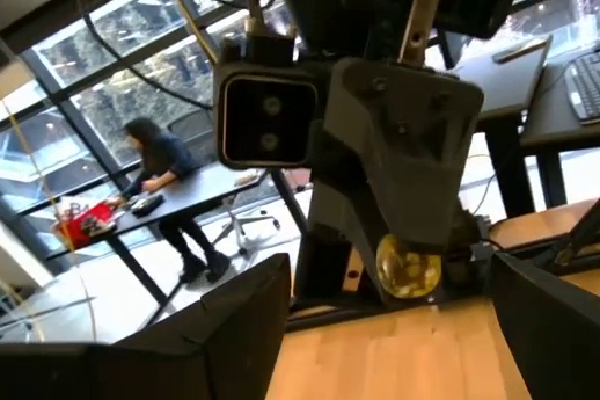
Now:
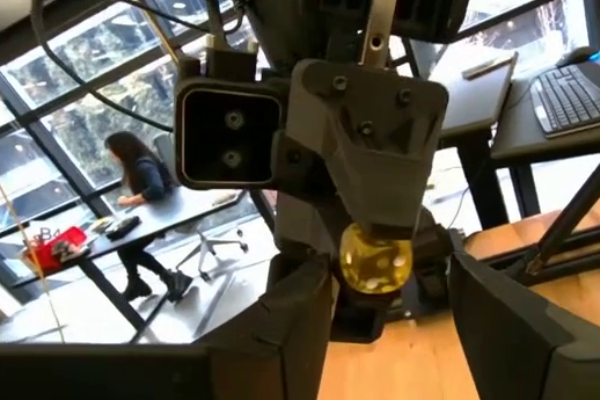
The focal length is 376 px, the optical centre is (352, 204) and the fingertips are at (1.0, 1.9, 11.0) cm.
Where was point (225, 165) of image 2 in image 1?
[262, 147]
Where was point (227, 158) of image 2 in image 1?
[265, 141]
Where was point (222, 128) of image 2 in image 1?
[261, 113]
